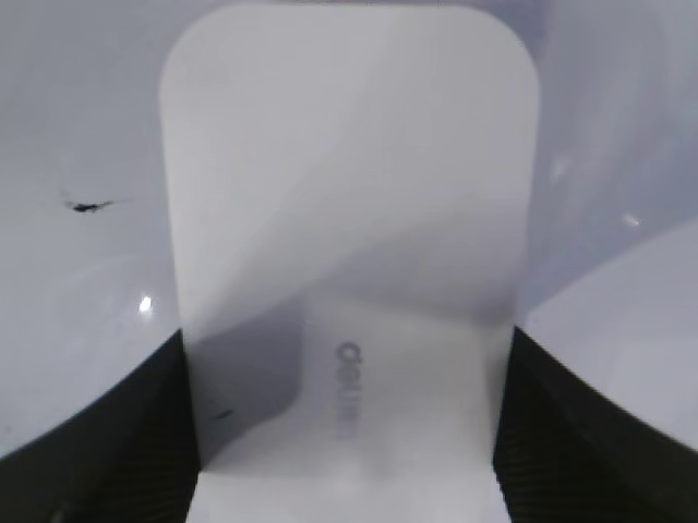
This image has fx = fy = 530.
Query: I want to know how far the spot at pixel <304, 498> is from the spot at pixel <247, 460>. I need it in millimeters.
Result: Just about 15 mm.
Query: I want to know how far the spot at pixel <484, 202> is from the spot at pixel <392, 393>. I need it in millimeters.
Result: Just about 40 mm.
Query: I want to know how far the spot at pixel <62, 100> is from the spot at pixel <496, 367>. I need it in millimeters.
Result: Just about 109 mm.
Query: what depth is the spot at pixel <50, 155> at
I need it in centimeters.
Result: It's 12 cm away.
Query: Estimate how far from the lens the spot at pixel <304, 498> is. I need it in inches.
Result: About 4 in from the camera.
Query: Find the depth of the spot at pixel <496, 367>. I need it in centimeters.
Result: Somewhere near 10 cm.
